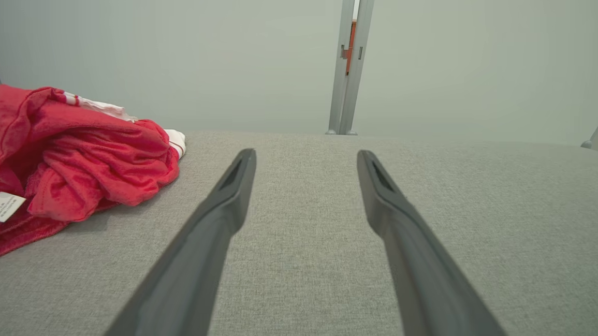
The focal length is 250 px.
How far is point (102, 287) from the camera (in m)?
0.210
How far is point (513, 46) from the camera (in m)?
0.734
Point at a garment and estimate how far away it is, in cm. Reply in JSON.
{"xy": [67, 156], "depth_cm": 26.1}
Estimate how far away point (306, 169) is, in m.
0.372
